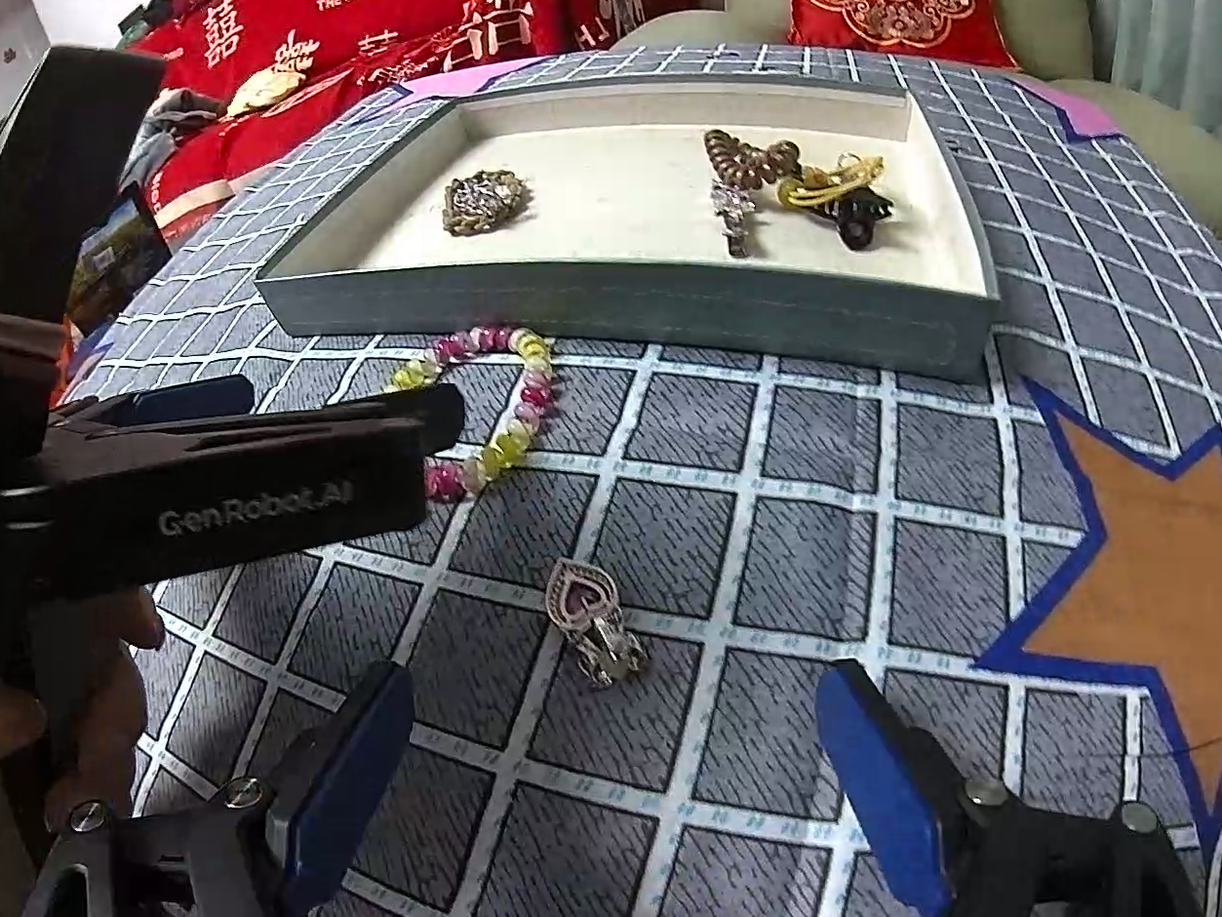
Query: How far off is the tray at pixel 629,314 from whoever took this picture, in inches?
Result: 7.4
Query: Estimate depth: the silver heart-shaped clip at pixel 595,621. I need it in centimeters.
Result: 14.3
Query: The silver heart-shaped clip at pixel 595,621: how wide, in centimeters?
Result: 1.5
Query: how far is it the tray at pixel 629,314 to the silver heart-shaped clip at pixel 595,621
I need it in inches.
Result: 4.0
